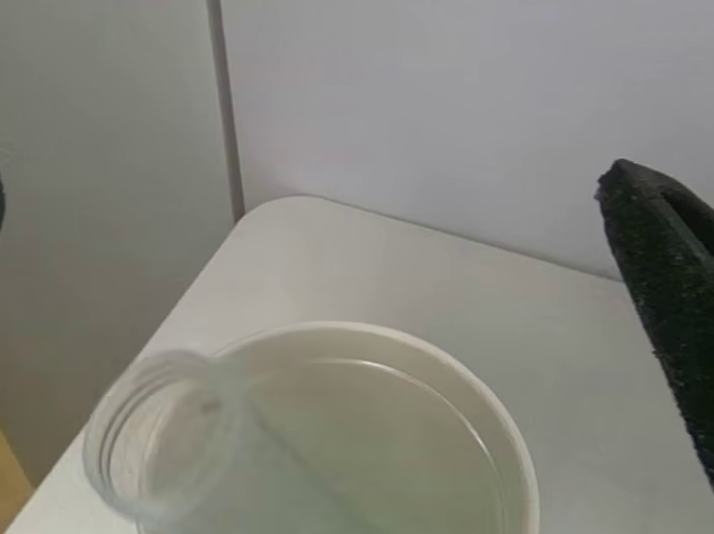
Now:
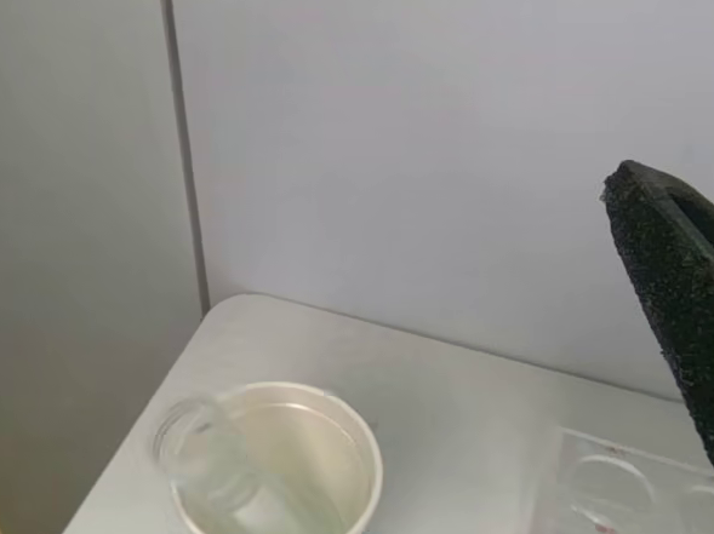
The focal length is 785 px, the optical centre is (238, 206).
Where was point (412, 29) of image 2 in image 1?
out of view
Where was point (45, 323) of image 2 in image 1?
[45, 237]
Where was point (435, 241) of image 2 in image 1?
[579, 115]
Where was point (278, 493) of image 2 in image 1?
[322, 512]
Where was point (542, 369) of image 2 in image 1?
hidden
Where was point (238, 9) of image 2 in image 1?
out of view
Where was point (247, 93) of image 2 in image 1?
out of view
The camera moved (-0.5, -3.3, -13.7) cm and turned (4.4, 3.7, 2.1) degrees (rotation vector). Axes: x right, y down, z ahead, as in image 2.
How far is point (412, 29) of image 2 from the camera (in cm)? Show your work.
Same point in image 1: out of view, so can't triangulate
Depth ≈ 34.9 cm
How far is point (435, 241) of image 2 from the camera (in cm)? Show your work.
Same point in image 1: (579, 115)
Lens distortion: small
With the camera's turn undone = (579, 115) rotated by (-4.4, -3.7, -2.1) degrees = (516, 166)
Parallax in x = 516 − 435 = 81 px
Pixels from centre = 516 − 238 = 278 px
Depth = (focal length × move right − pixels from centre × move ahead) / parallax = (785 × (-0.5) − 278 × (-13.7)) / 81 = (-392.5 − (-3808.6)) / 81 = 3416.1 / 81 = 42.2 cm
